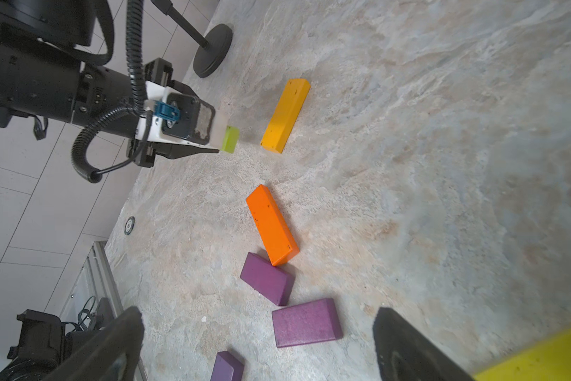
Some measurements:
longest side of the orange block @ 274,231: 9.0cm
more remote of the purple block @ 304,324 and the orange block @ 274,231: the orange block
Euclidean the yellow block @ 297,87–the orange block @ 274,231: 17.4cm
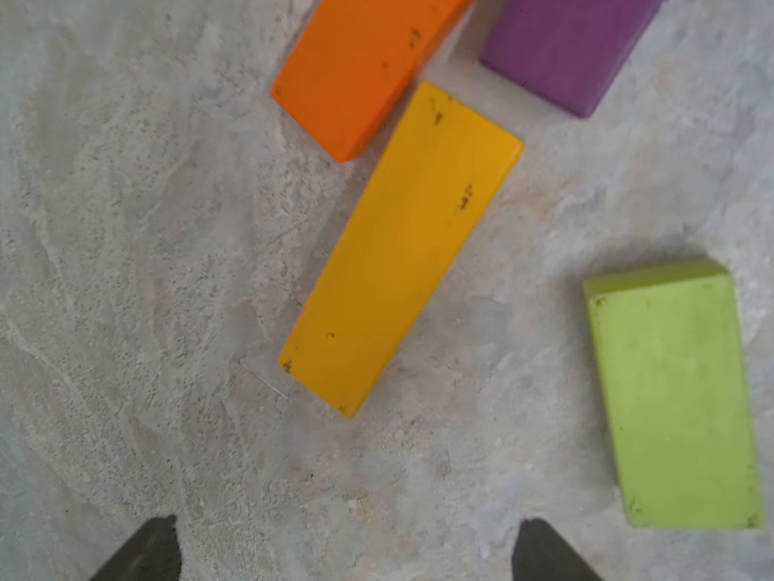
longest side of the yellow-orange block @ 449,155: 8.8cm
